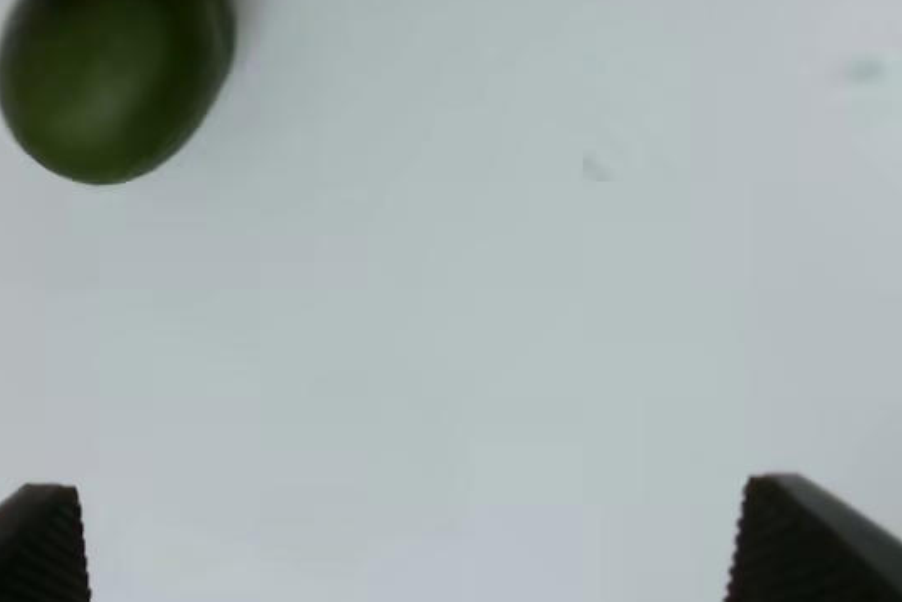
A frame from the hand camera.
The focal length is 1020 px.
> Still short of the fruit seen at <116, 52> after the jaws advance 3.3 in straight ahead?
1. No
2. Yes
2
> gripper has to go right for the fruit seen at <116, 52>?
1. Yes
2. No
2
